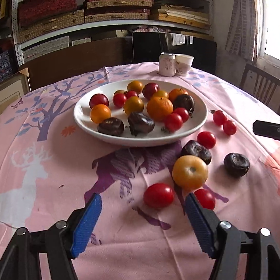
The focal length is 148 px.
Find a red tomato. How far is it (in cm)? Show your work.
Location: (158, 195)
Endpoints: (144, 202), (172, 189)
Apparent span = √((172 - 144)² + (202 - 189)²) = 31 px
Physical span ≈ 3.3 cm
Distance = focal length × physical span / apparent span = 148 × 3.3 / 31 = 15.8 cm
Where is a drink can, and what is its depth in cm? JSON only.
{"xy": [167, 64], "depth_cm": 45.8}
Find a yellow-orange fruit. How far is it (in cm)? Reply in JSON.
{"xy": [189, 171], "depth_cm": 16.1}
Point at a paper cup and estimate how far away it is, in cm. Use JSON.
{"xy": [184, 64], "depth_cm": 46.2}
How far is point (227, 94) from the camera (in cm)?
38.5
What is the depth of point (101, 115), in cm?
22.9
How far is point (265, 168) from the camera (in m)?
0.192
